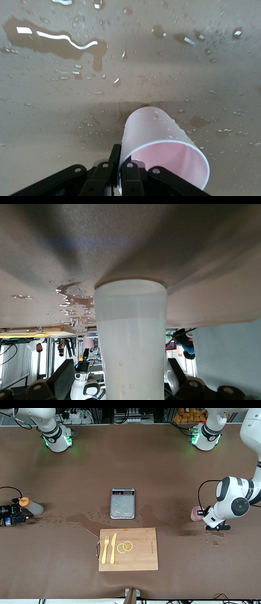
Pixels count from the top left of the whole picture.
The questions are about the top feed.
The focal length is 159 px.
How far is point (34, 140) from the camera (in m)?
0.234
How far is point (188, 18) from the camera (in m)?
0.174
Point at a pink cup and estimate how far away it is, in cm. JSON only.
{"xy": [164, 153], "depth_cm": 18.7}
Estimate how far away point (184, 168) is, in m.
0.157
